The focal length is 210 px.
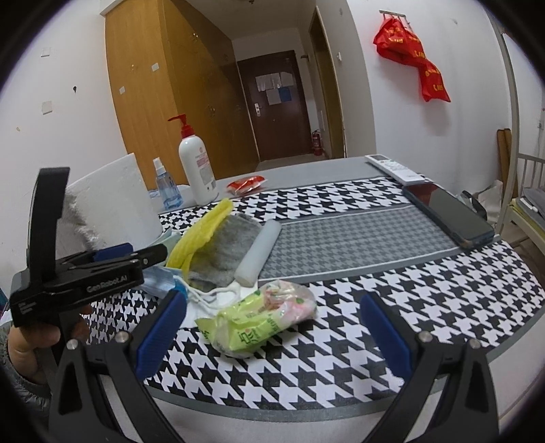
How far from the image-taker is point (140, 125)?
123.2cm

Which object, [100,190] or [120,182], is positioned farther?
[120,182]

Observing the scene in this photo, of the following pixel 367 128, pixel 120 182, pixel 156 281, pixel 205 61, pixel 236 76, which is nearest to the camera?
pixel 156 281

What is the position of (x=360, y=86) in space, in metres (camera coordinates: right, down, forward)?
(0.589, -0.981, 1.067)

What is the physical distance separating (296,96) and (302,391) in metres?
3.95

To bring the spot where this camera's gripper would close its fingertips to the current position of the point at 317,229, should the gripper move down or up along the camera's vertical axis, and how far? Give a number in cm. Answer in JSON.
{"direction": "up", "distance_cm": 3.9}

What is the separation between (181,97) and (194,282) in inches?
62.97

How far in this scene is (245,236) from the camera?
0.23 metres

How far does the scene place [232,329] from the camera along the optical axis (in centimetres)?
12.7

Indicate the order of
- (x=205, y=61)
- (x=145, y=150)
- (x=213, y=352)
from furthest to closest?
(x=205, y=61) > (x=145, y=150) > (x=213, y=352)

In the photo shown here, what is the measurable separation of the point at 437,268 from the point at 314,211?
19.1 cm

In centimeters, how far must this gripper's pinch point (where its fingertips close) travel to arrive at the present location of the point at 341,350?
6.9

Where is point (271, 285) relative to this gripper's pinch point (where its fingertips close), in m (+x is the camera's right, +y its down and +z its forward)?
(-0.002, 0.004, 0.029)

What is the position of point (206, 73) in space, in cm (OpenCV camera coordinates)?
(-69.4, -164.6, 162.9)

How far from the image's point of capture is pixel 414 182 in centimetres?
29.5

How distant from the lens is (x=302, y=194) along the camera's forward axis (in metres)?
0.37

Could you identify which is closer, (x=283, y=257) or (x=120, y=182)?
(x=283, y=257)

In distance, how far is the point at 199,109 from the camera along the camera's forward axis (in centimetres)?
150.7

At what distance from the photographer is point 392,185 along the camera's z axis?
0.33 metres

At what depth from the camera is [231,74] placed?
2.53 metres

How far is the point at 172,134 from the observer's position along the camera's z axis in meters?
1.28

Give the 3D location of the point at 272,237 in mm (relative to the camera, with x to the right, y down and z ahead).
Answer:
(-1, 6, 255)

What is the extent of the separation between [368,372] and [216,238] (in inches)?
7.06

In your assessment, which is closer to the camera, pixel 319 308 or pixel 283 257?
pixel 319 308

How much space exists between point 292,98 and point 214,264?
150.78 inches

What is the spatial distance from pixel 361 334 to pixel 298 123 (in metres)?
3.88

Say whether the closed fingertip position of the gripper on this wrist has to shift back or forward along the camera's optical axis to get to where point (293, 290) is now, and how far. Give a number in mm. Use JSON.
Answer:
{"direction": "forward", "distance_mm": 23}
